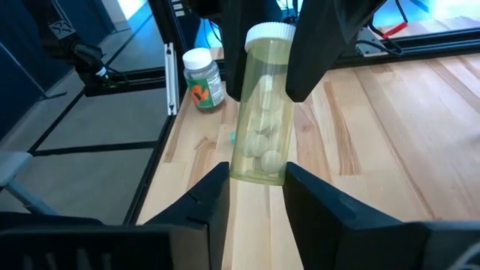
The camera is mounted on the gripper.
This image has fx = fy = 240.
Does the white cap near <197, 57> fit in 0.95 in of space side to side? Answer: No.
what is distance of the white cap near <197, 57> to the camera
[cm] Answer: 42.4 cm.
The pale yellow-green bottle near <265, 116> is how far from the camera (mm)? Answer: 90 mm.
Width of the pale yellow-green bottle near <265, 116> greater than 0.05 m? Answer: No.
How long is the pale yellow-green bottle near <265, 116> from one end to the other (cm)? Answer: 6.2 cm.
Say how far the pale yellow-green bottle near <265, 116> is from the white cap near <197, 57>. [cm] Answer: 36.5 cm.
